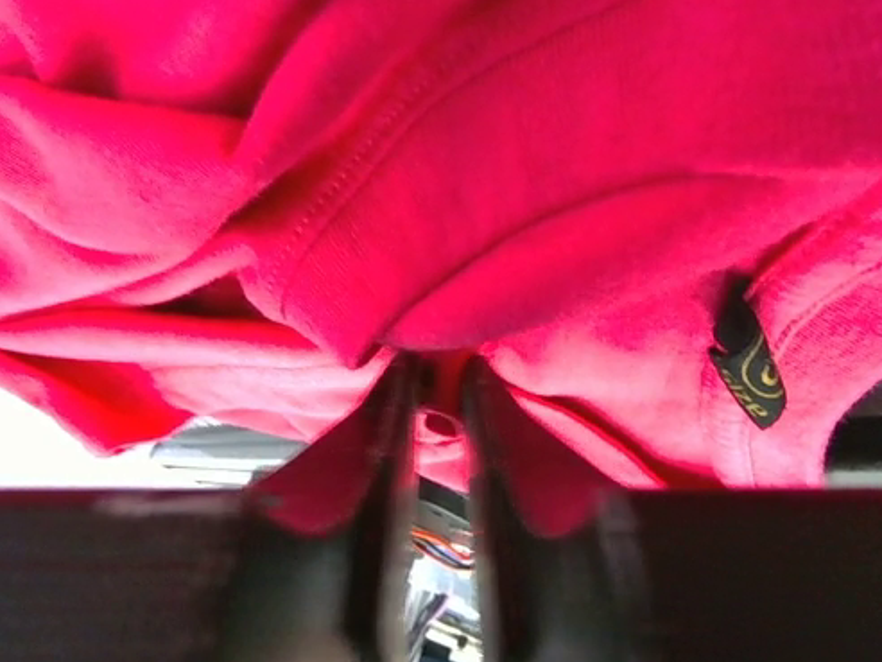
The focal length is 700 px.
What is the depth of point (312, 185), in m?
0.107
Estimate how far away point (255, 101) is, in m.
0.094
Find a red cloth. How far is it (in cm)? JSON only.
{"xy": [235, 121], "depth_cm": 9.7}
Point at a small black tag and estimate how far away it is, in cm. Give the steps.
Pixel: (746, 363)
Endpoints: (724, 314), (771, 425)
Apparent size = sqrt((771 - 724)^2 + (425 - 314)^2) = 121 px
True size ≈ 1.9 cm
Distance = focal length * true size / apparent size = 700 * 1.9 / 121 = 11.0 cm
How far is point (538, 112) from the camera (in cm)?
8.2
